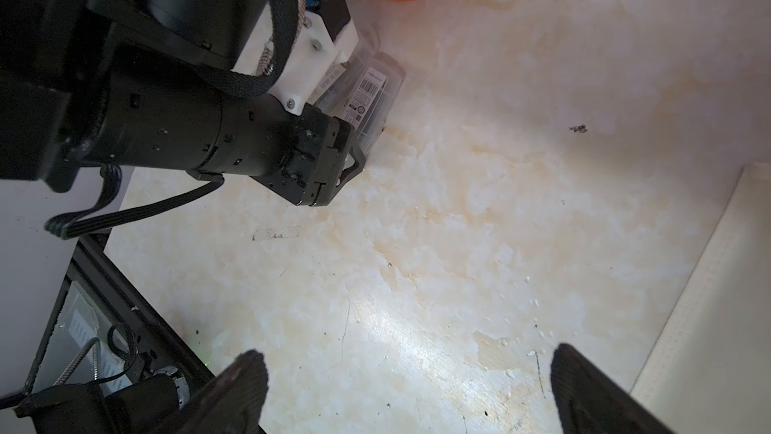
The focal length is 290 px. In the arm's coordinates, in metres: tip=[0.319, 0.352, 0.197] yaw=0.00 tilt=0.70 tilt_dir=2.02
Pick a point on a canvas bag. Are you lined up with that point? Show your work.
Canvas bag: pixel (747, 309)
Where the gripper would land, going straight down: (479, 290)
Error right in the image ≈ 0.180 m
Error up in the image ≈ -0.002 m
Image right, in the arm's axes = (cos(yaw), sin(yaw)) = (cos(0.00), sin(0.00)) = (1.000, 0.000)
Image up, in the arm's axes = (-sin(yaw), cos(yaw)) = (0.000, 1.000)
Move = error right · image right + error up · image up = 0.180 · (1.000, 0.000) + (-0.002) · (0.000, 1.000) = (0.180, -0.002) m
Goal = tip + move = (0.319, 0.352) + (0.180, -0.002) = (0.499, 0.350) m
Length of the move = √(0.180² + (-0.002)²) = 0.180 m
Lined up (within 0.02 m)? 0.180 ≥ 0.02, so no
